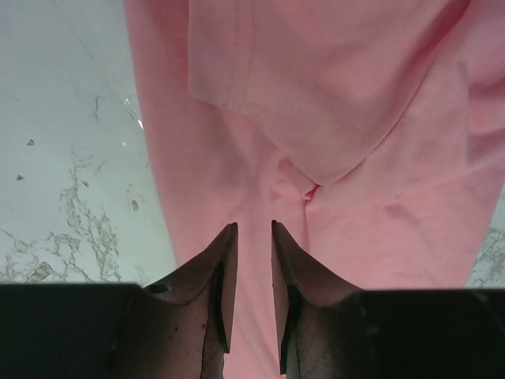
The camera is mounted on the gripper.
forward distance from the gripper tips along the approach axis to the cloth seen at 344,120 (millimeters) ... 38
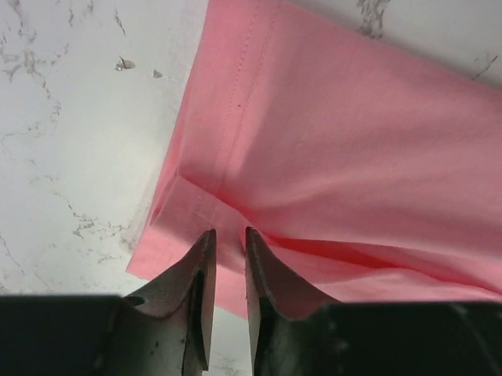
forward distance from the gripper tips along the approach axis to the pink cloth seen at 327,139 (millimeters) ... 27
